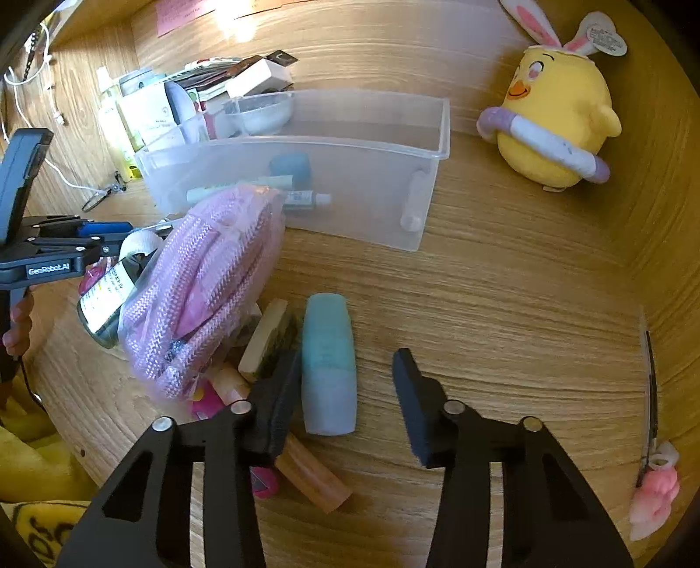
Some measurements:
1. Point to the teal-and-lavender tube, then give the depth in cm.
(328, 363), 11.2cm
